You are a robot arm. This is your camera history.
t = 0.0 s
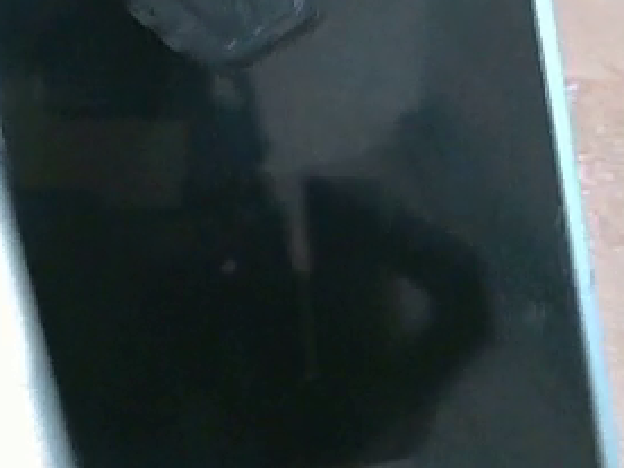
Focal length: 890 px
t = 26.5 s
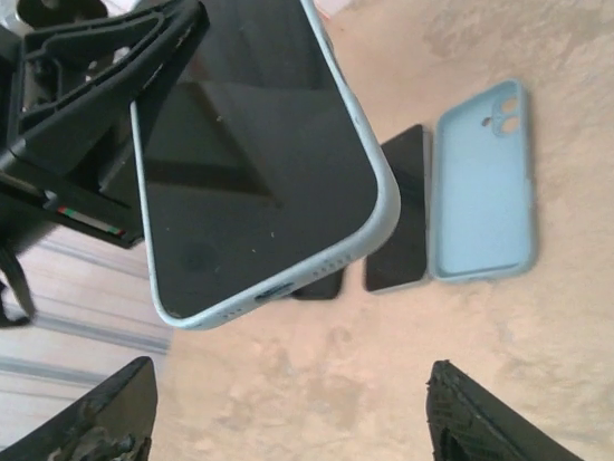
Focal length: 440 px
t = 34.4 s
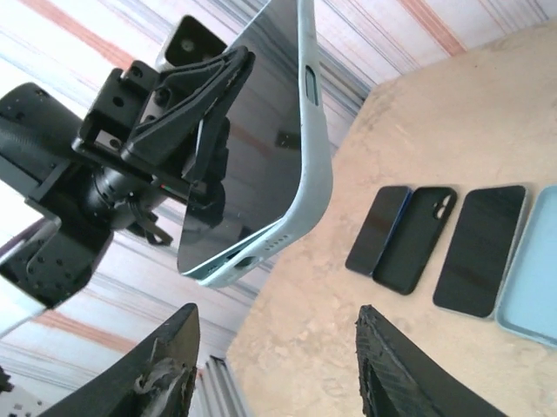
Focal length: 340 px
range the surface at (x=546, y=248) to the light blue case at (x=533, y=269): 2.3 cm.
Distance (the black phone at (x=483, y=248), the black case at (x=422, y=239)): 8.6 cm.
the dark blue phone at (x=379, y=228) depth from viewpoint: 51.5 cm.
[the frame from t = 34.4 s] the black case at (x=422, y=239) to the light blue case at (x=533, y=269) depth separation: 12.8 cm.
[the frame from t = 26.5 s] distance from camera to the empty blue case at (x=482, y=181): 32.7 cm.
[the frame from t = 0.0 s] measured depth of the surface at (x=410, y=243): 11.4 cm.
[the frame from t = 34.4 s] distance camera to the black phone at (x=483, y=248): 35.8 cm.
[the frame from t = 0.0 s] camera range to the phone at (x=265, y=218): 11.0 cm.
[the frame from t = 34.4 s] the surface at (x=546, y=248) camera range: 31.0 cm.
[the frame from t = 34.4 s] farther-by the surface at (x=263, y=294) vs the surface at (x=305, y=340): 20.7 cm.
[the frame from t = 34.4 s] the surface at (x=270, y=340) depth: 62.7 cm.
